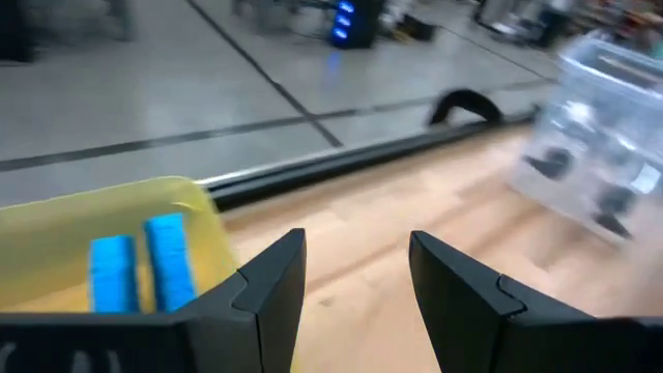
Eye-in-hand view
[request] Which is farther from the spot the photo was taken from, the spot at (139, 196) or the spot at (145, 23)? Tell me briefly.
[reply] I think the spot at (145, 23).
